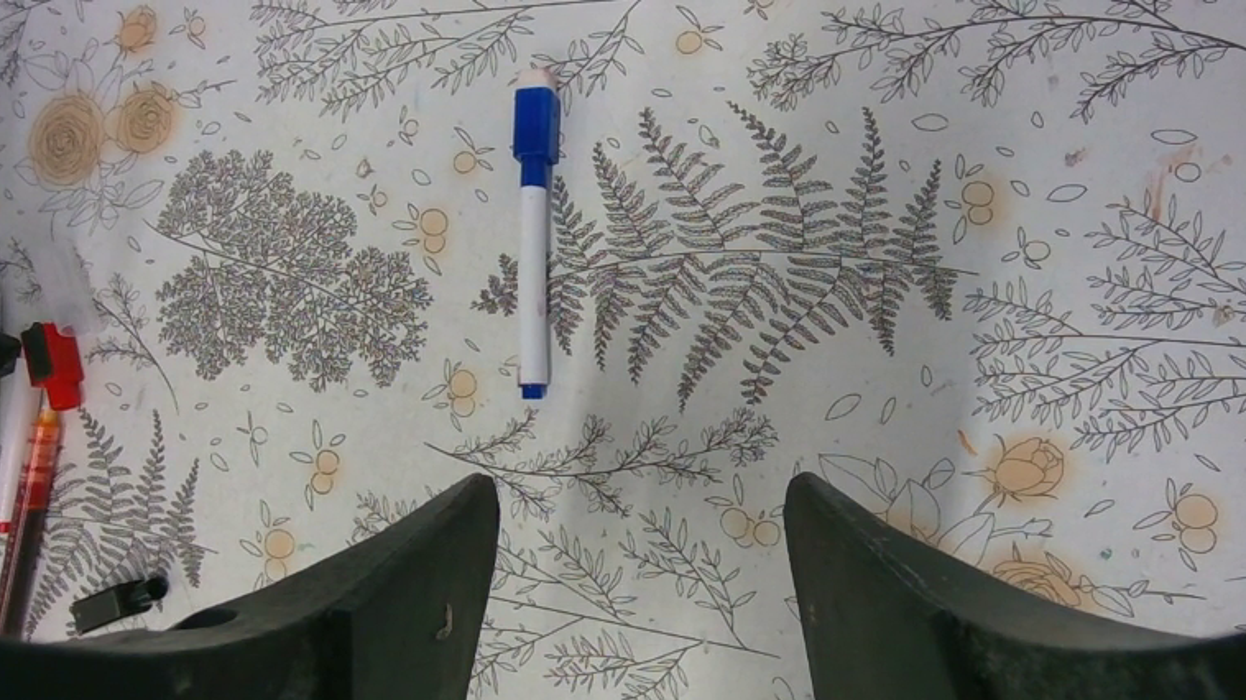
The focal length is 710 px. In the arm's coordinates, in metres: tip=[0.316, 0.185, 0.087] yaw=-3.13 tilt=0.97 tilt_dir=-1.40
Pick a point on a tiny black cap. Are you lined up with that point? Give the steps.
Tiny black cap: pixel (117, 600)
Where the gripper would land if lowered vertically: (701, 478)
Gap right in the image ≈ -0.220 m
Gap up in the image ≈ -0.045 m
Image right, in the arm's axes = (cos(yaw), sin(yaw)) = (cos(-3.13), sin(-3.13)) = (-1.000, -0.012)
Image up, in the arm's axes = (-sin(yaw), cos(yaw)) = (0.012, -1.000)
Move = gap right × image right + gap up × image up = -0.220 × (-1.000, -0.012) + (-0.045) × (0.012, -1.000) = (0.219, 0.048) m
Goal = tip + move = (0.316, 0.185) + (0.219, 0.048) = (0.535, 0.233) m
Length of the move = √(0.219² + 0.048²) = 0.224 m
Lined up (within 0.02 m)? 0.224 ≥ 0.02, so no
